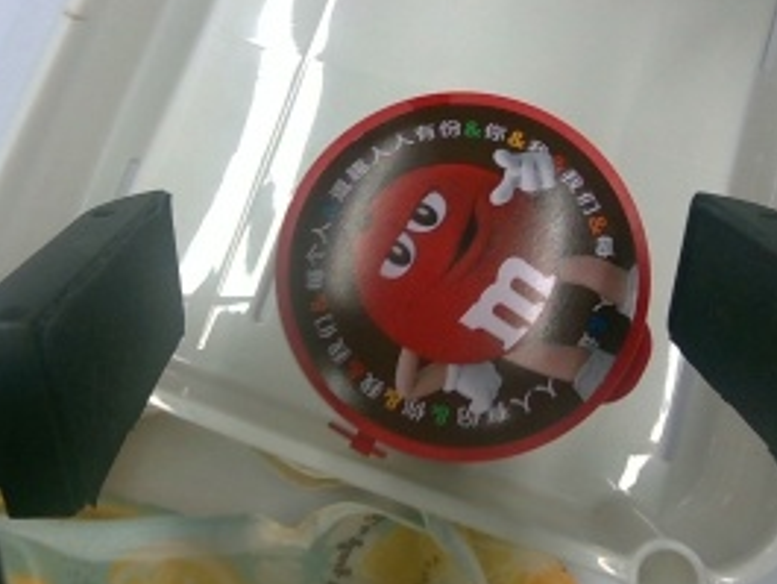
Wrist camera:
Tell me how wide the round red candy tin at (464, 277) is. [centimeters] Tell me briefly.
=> Probably around 6.4 centimetres.
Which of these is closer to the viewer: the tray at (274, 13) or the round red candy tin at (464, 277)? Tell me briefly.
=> The round red candy tin, I think.
